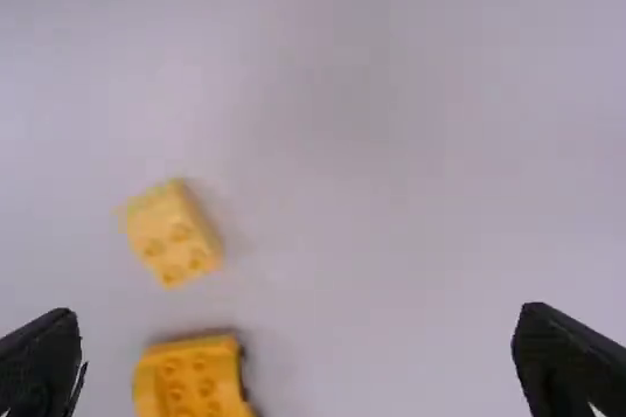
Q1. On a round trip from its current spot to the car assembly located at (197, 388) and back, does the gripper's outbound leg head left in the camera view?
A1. Yes

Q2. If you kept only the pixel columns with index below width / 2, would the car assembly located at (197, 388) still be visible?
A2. Yes

